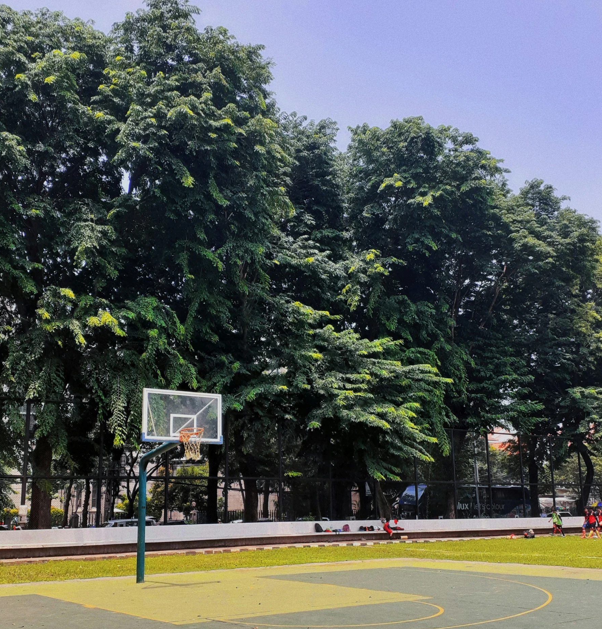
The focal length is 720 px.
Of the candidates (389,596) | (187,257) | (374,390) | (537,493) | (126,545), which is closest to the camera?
(389,596)

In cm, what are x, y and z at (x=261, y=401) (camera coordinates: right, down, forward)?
(-150, 331, 2720)

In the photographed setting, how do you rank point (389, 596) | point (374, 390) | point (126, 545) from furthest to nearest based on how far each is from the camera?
point (374, 390), point (126, 545), point (389, 596)

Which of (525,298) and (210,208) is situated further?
(525,298)

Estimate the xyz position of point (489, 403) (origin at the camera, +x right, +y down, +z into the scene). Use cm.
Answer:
(902, 427, 3426)

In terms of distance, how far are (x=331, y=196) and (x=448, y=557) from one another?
18.9m

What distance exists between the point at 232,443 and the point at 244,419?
1.01m

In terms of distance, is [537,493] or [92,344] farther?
[537,493]

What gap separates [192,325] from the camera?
25.4 m

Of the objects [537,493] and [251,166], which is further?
[537,493]

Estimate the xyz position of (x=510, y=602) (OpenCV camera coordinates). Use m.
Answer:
(3.00, 4.13, 10.24)

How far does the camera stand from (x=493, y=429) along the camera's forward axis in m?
35.2

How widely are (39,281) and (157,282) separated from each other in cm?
464

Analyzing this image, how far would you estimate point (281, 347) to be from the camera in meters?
27.8

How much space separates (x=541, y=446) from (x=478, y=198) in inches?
550

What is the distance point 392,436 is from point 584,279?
1649 centimetres

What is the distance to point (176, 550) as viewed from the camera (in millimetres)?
22078

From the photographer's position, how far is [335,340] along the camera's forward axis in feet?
92.3

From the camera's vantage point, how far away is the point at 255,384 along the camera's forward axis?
87.7 ft

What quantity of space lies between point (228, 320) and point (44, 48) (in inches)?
454

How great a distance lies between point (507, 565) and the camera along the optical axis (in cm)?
1640

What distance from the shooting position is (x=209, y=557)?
19354 mm

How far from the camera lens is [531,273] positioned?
35.5m
